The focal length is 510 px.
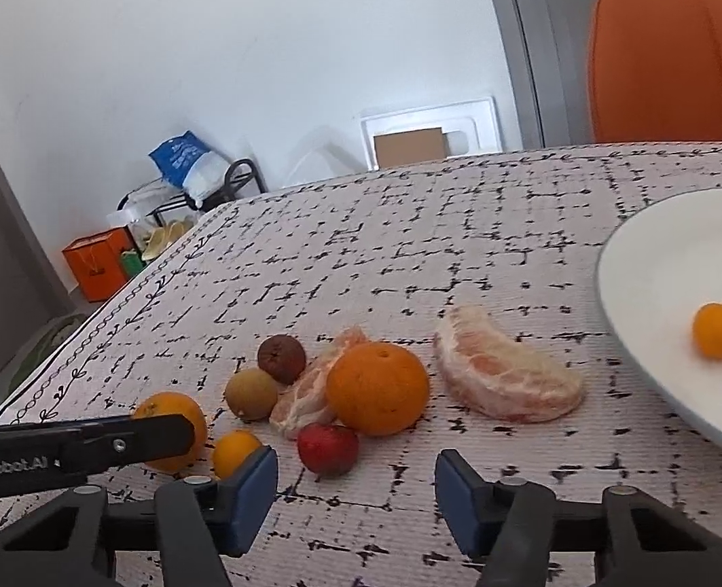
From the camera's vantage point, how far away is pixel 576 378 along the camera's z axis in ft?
0.651

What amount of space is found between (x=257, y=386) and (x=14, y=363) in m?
2.678

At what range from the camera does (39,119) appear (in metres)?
2.073

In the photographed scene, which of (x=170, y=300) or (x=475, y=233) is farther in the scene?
(x=170, y=300)

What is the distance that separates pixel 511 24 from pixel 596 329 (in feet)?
4.917

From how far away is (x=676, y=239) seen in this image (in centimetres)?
23.1

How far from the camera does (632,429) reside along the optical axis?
0.573ft

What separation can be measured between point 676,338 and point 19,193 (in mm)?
2879

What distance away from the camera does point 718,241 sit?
0.747ft

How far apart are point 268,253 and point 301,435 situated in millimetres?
238

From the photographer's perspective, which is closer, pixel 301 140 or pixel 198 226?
pixel 198 226

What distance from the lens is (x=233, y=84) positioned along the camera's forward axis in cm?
179.1

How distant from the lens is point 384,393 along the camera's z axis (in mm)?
197

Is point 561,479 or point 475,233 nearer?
point 561,479

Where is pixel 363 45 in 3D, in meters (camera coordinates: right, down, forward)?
(0.011, -0.849, 1.585)

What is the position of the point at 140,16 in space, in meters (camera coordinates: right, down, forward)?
(-0.872, -1.135, 1.686)

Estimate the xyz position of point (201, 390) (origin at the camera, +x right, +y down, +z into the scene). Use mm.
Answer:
(-92, 55, 278)

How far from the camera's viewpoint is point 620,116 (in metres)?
0.559

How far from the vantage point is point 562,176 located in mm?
382

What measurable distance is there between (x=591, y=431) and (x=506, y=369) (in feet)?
0.145

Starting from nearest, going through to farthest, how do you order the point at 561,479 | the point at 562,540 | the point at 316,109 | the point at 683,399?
the point at 562,540
the point at 683,399
the point at 561,479
the point at 316,109

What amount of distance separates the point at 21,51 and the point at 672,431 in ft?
9.063

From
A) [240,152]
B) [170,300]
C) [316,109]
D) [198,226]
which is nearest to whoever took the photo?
[170,300]
